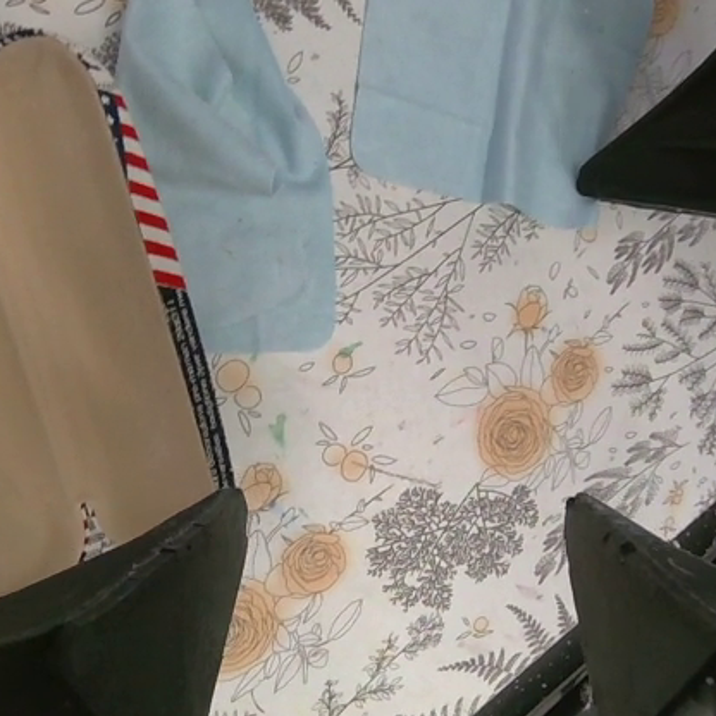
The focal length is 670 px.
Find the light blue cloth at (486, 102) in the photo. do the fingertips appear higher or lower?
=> In the photo, the fingertips appear lower than the light blue cloth at (486, 102).
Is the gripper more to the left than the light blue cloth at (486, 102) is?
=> yes
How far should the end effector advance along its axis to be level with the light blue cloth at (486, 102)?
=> The light blue cloth at (486, 102) is 7.7 in ahead.
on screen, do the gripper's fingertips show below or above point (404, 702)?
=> In the image, the gripper's fingertips are above point (404, 702).
